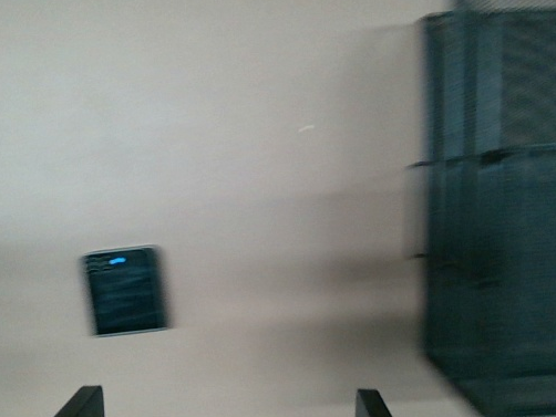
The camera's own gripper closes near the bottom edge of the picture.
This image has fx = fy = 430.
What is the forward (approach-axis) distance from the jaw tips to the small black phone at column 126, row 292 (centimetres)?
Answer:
Roughly 25.8 cm
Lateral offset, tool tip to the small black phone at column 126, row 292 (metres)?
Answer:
Left by 0.120 m
